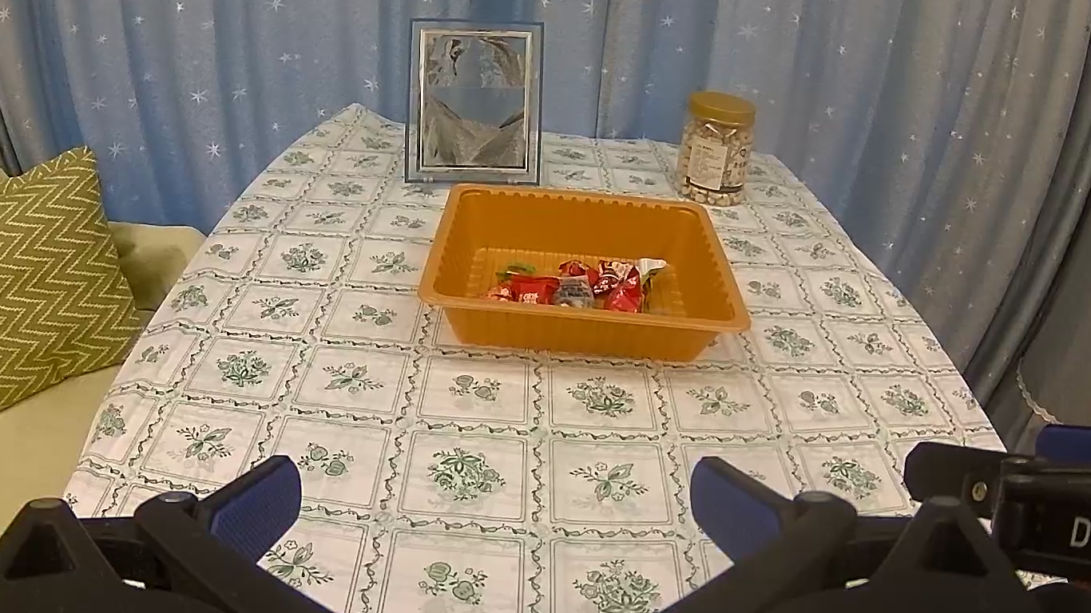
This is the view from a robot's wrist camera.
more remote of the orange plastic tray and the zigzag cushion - the zigzag cushion
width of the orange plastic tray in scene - 27.6 centimetres
